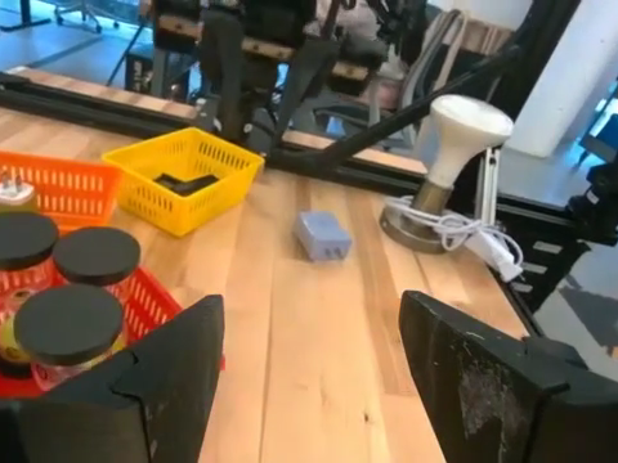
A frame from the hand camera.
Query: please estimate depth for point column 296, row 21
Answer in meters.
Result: Estimated at 0.324 meters.
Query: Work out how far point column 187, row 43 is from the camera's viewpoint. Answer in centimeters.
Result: Depth: 33.4 centimeters.
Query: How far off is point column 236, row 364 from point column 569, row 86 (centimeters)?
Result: They're about 403.1 centimeters apart.
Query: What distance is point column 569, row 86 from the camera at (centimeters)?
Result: About 348.4 centimeters from the camera.
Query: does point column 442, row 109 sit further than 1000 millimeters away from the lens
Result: no
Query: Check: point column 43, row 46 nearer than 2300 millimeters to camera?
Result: no
